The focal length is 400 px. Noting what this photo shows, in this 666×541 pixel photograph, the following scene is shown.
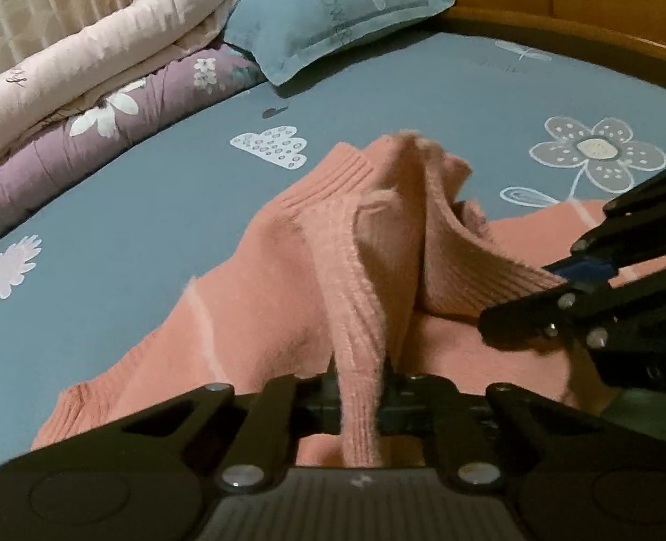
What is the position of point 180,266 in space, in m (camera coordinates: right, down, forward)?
(-0.129, -0.003, 0.324)

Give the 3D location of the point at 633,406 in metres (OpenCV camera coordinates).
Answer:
(0.162, 0.076, 0.165)

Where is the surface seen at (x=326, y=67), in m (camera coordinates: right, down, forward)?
(-0.015, -0.355, 0.640)

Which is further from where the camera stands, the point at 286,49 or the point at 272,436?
the point at 286,49

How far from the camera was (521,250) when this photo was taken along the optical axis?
0.254 meters

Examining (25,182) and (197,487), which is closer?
(197,487)

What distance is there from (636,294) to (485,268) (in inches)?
2.61

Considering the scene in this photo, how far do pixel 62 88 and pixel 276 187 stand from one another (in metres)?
0.431

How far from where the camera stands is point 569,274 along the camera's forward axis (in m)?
0.139

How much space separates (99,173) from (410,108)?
465 millimetres

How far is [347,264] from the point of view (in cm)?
11.5

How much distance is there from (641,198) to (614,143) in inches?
12.12

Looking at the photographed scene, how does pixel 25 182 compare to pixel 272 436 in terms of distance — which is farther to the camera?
pixel 25 182

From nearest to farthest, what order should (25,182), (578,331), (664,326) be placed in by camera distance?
(664,326) → (578,331) → (25,182)

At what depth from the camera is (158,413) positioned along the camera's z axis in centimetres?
7.9

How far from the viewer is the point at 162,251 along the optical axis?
345 millimetres

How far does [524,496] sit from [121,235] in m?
0.424

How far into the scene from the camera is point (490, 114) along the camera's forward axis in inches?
16.80

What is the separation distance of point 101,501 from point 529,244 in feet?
0.907

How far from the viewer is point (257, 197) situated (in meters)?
0.375

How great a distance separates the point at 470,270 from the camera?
15.6 cm

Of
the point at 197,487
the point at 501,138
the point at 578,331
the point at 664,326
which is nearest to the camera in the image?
the point at 197,487

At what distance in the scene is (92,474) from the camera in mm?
54
